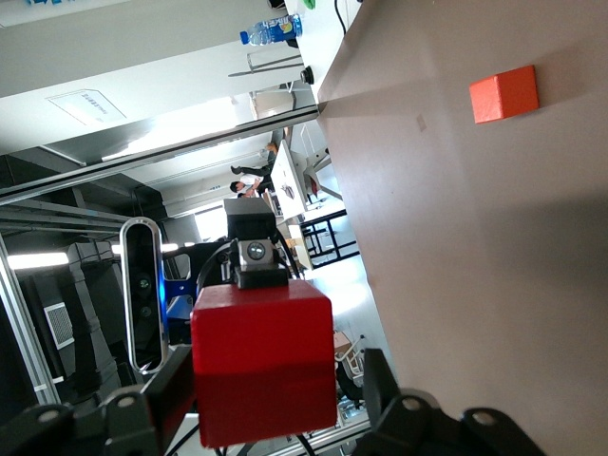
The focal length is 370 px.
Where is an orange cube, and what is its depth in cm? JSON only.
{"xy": [504, 93], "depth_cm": 40.9}
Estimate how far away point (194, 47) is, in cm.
246.3
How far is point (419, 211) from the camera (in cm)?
79.9
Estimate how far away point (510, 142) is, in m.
0.479
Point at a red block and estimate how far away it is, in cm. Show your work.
Location: (261, 362)
Opposite edges: (192, 368), (334, 360)
Size in the image = sqrt((334 - 192)^2 + (368 - 360)^2) = 142 px
Real size: about 5.6 cm
Distance from the camera = focal length * real size / size in the image = 370 * 5.6 / 142 = 14.6 cm
